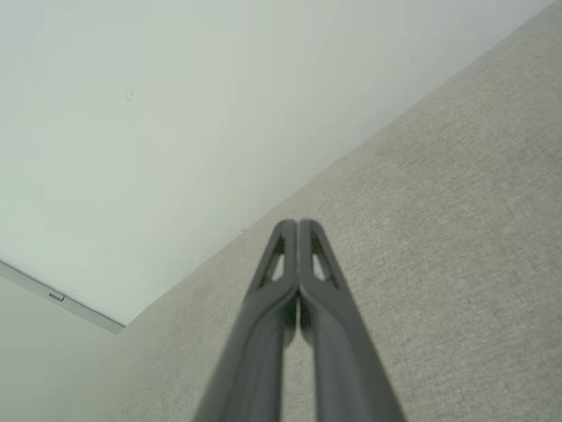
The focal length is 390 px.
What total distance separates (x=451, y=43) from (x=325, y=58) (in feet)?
0.612

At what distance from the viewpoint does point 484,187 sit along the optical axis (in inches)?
9.98

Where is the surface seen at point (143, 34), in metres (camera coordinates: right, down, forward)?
(-0.221, -0.282, 0.618)

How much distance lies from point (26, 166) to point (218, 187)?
1.384ft

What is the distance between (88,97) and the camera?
0.701m

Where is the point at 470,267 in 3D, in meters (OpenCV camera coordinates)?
(0.112, 0.033, 0.223)

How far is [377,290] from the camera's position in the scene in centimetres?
26.7

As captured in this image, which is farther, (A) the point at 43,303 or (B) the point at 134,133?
(A) the point at 43,303

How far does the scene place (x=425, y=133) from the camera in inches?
14.18

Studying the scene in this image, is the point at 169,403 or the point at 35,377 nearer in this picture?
the point at 169,403

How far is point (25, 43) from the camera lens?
65.8 centimetres

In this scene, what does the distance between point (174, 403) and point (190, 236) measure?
522 millimetres

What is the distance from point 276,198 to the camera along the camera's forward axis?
2.533 ft

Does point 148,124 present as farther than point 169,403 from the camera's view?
Yes

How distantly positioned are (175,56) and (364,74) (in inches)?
12.03

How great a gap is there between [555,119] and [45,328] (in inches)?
48.10

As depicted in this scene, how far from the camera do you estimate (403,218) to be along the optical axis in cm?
29.6

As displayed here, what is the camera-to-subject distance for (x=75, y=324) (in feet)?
3.657

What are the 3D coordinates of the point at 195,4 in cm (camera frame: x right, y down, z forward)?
(-12.8, -31.1, 57.8)

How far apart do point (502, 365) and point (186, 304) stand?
43.4 centimetres

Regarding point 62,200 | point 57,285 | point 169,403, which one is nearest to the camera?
point 169,403

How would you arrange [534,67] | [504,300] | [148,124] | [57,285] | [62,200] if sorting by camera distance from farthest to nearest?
[57,285] > [62,200] > [148,124] > [534,67] > [504,300]

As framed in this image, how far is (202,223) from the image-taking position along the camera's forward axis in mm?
845
